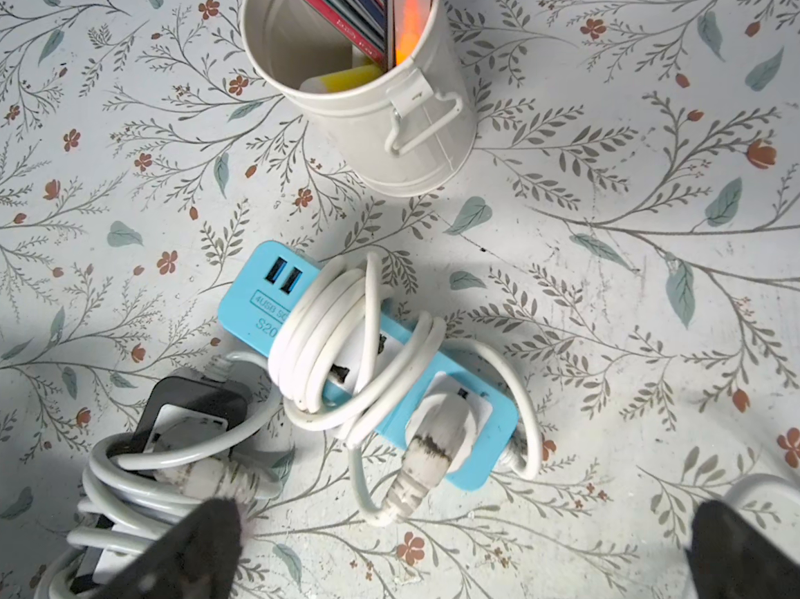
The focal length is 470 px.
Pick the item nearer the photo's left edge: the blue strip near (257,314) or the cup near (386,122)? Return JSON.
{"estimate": "the blue strip"}
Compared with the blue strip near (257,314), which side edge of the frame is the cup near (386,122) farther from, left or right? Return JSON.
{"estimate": "left"}
